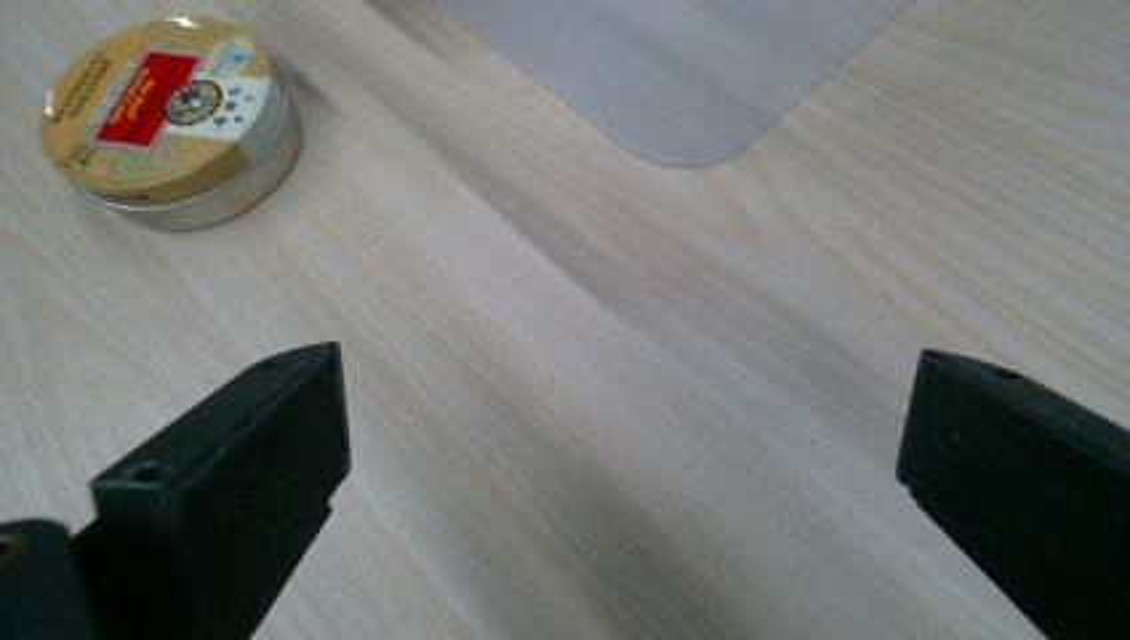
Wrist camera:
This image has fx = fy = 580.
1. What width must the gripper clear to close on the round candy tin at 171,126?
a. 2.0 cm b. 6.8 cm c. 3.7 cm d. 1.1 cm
b
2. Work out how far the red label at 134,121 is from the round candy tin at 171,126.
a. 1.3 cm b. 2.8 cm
a
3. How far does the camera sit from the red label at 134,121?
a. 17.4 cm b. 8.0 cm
a
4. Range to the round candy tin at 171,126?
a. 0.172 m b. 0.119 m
a
